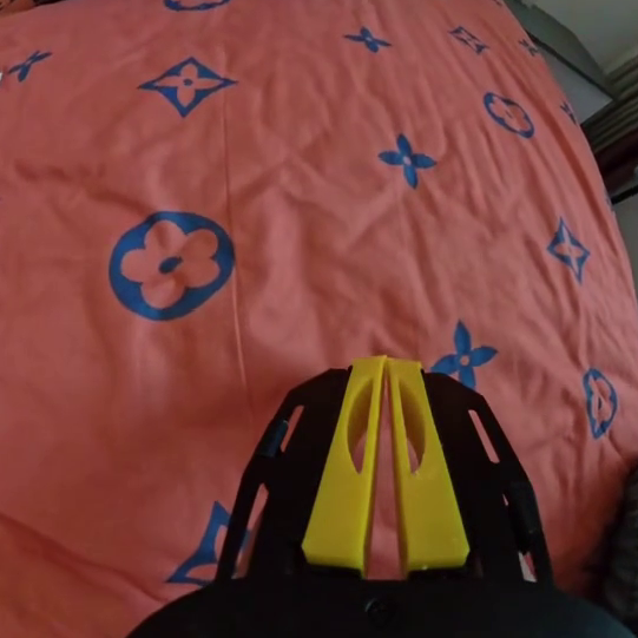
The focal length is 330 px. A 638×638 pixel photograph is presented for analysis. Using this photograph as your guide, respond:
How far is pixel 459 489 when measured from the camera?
6.5cm

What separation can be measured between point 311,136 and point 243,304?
0.432 ft

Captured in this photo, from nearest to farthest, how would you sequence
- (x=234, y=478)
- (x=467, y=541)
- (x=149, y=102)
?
(x=467, y=541) < (x=234, y=478) < (x=149, y=102)

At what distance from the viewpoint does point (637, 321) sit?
0.270 metres

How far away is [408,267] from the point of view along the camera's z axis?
0.205m

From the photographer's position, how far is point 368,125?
23.3cm

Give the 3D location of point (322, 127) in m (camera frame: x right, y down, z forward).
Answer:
(-0.001, -0.138, 0.222)

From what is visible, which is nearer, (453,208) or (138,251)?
(138,251)

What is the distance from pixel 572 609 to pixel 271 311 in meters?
0.170

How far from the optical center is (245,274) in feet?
0.591

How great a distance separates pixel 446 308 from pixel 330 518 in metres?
0.169

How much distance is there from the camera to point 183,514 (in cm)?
14.1

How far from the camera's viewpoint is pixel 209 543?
0.457 feet

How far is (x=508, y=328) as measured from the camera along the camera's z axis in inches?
8.32

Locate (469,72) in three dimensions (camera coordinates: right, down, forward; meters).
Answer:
(0.156, -0.285, 0.295)

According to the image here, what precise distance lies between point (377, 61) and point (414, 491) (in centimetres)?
34.2

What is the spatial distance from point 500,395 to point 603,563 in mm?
249

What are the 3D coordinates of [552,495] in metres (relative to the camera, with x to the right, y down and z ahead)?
(0.178, 0.135, 0.190)

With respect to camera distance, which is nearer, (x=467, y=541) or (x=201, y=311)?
(x=467, y=541)

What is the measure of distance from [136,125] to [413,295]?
0.218 meters

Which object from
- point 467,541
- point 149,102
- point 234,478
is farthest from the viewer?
point 149,102

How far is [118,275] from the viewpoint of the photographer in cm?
16.4

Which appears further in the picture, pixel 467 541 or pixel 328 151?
pixel 328 151
